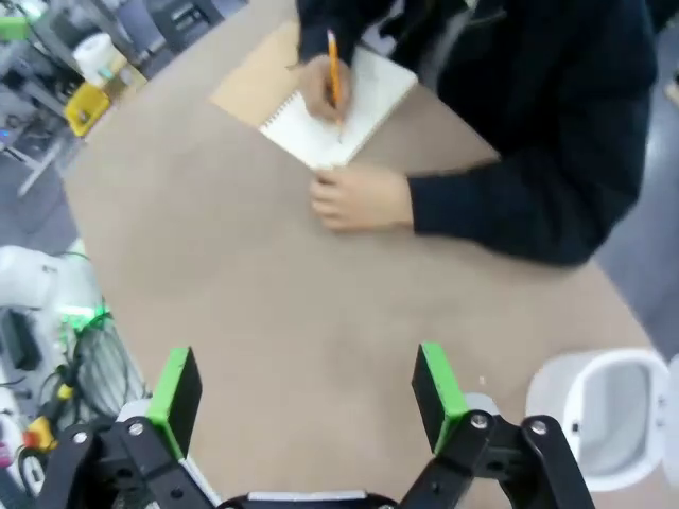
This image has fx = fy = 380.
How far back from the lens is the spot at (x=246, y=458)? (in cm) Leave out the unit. 45.9
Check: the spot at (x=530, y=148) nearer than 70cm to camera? Yes.
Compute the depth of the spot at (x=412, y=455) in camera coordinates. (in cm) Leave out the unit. 42.3
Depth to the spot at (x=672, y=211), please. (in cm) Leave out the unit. 118.4
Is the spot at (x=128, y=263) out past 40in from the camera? No.
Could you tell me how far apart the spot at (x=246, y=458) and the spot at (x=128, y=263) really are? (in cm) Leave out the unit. 35.2
